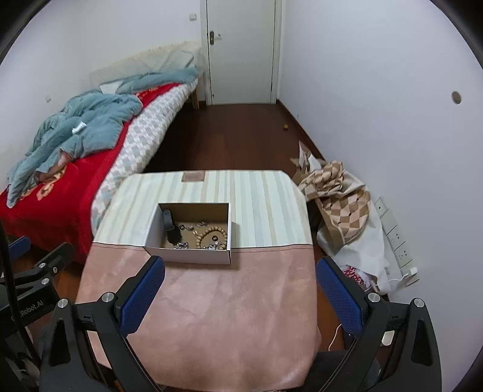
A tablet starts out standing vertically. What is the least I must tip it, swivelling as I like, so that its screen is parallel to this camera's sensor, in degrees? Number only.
47
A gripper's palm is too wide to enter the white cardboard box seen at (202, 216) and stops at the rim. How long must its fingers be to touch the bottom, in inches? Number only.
2.7
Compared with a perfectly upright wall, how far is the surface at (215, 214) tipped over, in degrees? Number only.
4
